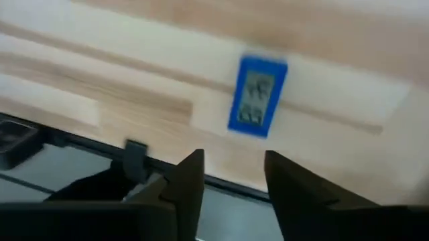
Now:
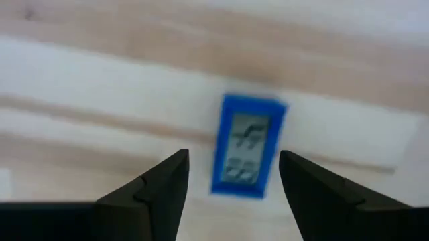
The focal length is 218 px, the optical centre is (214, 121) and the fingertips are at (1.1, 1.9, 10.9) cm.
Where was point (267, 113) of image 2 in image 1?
[273, 72]
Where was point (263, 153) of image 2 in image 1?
[268, 103]
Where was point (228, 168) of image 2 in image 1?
[242, 112]
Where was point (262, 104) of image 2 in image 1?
[270, 65]
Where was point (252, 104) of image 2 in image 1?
[262, 64]
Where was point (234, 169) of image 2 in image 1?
[246, 114]
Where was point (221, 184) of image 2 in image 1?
[236, 124]
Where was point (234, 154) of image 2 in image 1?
[247, 102]
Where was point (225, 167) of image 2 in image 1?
[240, 111]
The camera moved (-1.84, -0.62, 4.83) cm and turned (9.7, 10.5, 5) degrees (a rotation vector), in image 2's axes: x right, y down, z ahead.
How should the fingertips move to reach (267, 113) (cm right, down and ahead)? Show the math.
Same point in image 1: (273, 72)
Lens distortion: small
Corrected for the turn = (273, 72) rotated by (-9.7, -10.5, -5) degrees = (228, 108)
Shift in x = 228 - 267 = -39 px
Pixels from centre = 228 - 214 = 14 px
Depth = (focal length * move right - pixels from centre * move ahead) / shift = (218 * (-1.84) - 14 * 4.83) / (-39) = (-401.12 - 67.62) / (-39) = -468.74 / (-39) = 12.0 cm
Right of the camera = (x - centre x) * depth / focal length = (267 - 214) * 12.0 / 218 = 2.9 cm
Down from the camera = (y - centre y) * depth / focal length = (113 - 121) * 12.0 / 218 = -0.4 cm
From the fingertips = (right, down, depth) - fingertips = (2.9, -0.4, 12.0) - (1.1, 1.9, 10.9) = (1.8, -2.3, 1.1) cm
If I closed now, would that point be between the fingertips? no
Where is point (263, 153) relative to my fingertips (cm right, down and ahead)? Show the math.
Same point in image 1: (268, 103)
Lens distortion: small
Corrected for the turn = (268, 103) rotated by (-9.7, -10.5, -5) degrees = (227, 137)
Shift in x = 227 - 263 = -36 px
Pixels from centre = 227 - 214 = 13 px
Depth = (focal length * move right - pixels from centre * move ahead) / shift = (218 * (-1.84) - 13 * 4.83) / (-36) = (-401.12 - 62.79) / (-36) = -463.91 / (-36) = 12.9 cm
Right of the camera = (x - centre x) * depth / focal length = (263 - 214) * 12.9 / 218 = 2.9 cm
Down from the camera = (y - centre y) * depth / focal length = (153 - 121) * 12.9 / 218 = 1.9 cm
From the fingertips = (right, down, depth) - fingertips = (2.9, 1.9, 12.9) - (1.1, 1.9, 10.9) = (1.8, 0.0, 2.0) cm
If I closed now, would that point be between the fingertips? no
